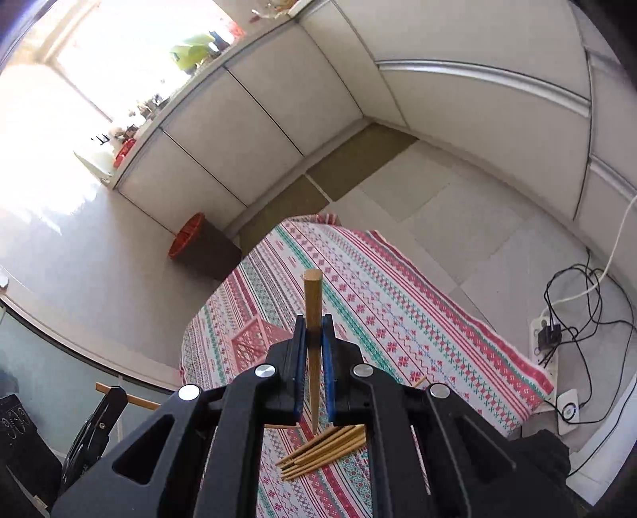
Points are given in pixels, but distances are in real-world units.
1. Straight-line distance, the spot at pixel <151, 364> to the spot at pixel <329, 179>?
roughly 104.7 cm
2. Straight-line distance, the spot at pixel <120, 287> to the spot at pixel <257, 272>?
roughly 57.7 cm
3. Straight-line distance, the spot at pixel <145, 315> to the spot at pixel <337, 246>?
roughly 73.5 cm
